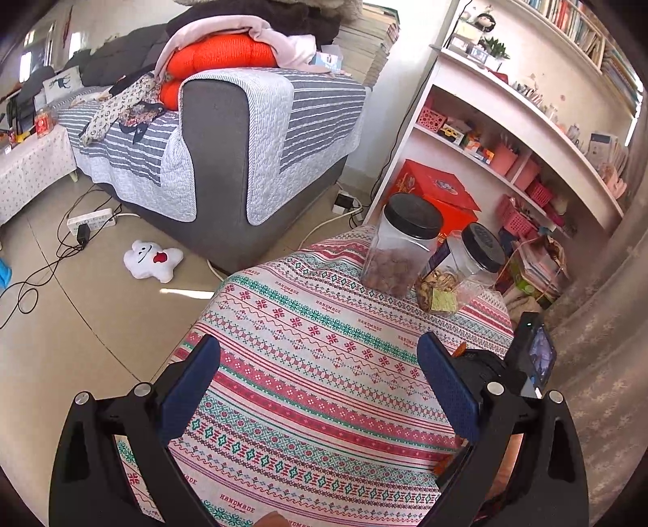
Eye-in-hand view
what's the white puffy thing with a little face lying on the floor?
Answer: a star-shaped plush toy
Give the 3D distance separating the cloth at x=308, y=365 and the spot at x=460, y=350. No need to be exact. Don't use digits.
Answer: One hundred ninety-four millimetres.
Check: the spot at x=460, y=350 nearer than 400 millimetres to camera? (Y/N)
Answer: Y.
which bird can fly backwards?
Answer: hummingbirds can fly backwards.
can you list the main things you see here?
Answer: sofa, blankets, two jars, patterned tablecloth, shelves, books, plush toy, cables, curtain, gripper
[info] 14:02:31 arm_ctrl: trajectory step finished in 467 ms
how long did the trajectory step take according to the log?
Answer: the trajectory step took 467 ms.
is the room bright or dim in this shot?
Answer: bright, well lit
Compared with the plush toy at x=152, y=260, is the cloth at x=308, y=365 closer to the camera? (Y/N)
Answer: Y.
